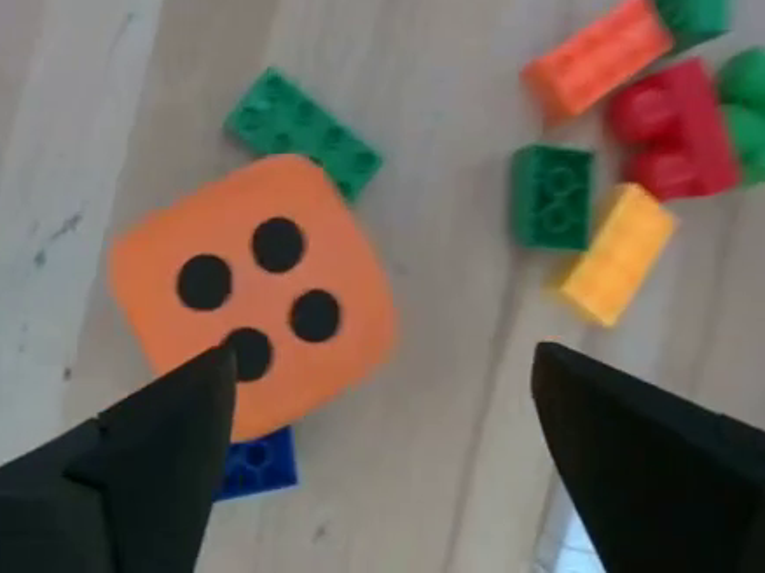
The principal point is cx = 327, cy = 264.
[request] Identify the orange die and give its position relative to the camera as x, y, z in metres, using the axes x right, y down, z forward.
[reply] [-0.022, 0.010, 0.175]
